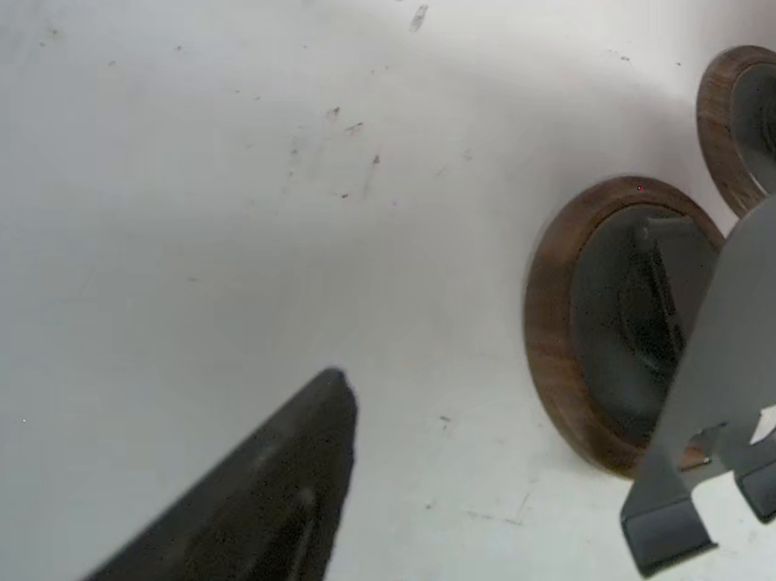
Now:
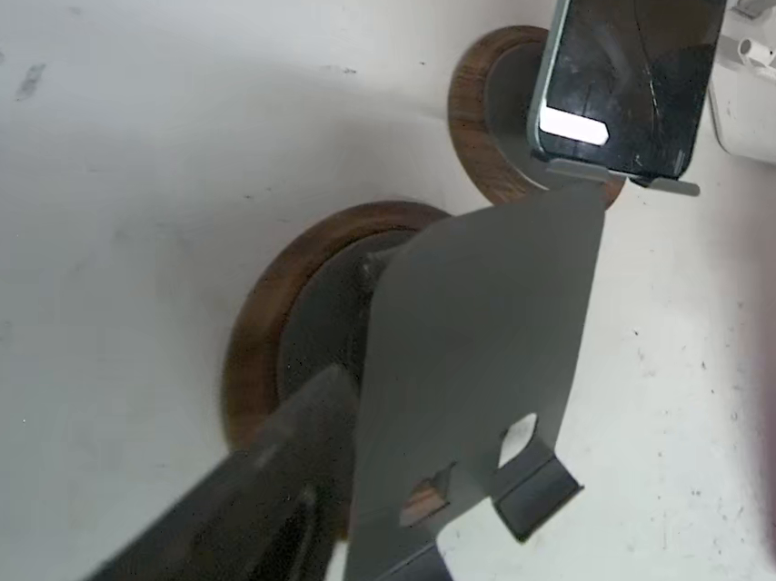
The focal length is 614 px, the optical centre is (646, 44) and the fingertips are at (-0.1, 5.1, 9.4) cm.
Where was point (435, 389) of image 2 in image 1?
[735, 347]
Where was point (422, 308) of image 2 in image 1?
[751, 266]
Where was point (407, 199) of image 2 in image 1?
[664, 181]
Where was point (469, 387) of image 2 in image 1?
[756, 355]
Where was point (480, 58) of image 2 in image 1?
[726, 68]
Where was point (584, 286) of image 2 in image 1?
out of view
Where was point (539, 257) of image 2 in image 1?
out of view
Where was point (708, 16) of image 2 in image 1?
out of view
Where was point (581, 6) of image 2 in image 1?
out of view
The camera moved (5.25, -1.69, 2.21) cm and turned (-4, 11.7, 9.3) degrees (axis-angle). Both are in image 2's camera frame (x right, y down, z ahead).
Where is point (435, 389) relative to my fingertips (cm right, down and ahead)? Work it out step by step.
Match in image 1: (735, 347)
Lens distortion: small
With the camera's turn undone = (735, 347) rotated by (4, -11.7, -9.3) degrees = (651, 284)
Shift in x = 651 - 435 = 216 px
Pixels from centre = 651 - 646 = 5 px
Depth = (focal length × move right - pixels from centre × move ahead) / shift = (614 × 5.25 - 5 × 2.21) / 216 = (3223.5 - 11.05) / 216 = 3212.45 / 216 = 14.9 cm
Right of the camera ≈ -5.1 cm
Down from the camera ≈ 7.9 cm
Offset = (right, down, depth) - fingertips = (-5.1, 7.9, 14.9) - (-0.1, 5.1, 9.4) = (-5.0, 2.8, 5.5) cm
Between the fingers? no
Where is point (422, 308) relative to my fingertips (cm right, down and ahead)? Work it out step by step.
Match in image 1: (751, 266)
Lens distortion: small
With the camera's turn undone = (751, 266) rotated by (4, -11.7, -9.3) degrees = (654, 206)
Shift in x = 654 - 422 = 232 px
Pixels from centre = 654 - 646 = 8 px
Depth = (focal length × move right - pixels from centre × move ahead) / shift = (614 × 5.25 - 8 × 2.21) / 232 = (3223.5 - 17.68) / 232 = 3205.82 / 232 = 13.8 cm
Right of the camera ≈ -5.1 cm
Down from the camera ≈ 5.6 cm
Offset = (right, down, depth) - fingertips = (-5.1, 5.6, 13.8) - (-0.1, 5.1, 9.4) = (-5.0, 0.5, 4.4) cm
Between the fingers? no
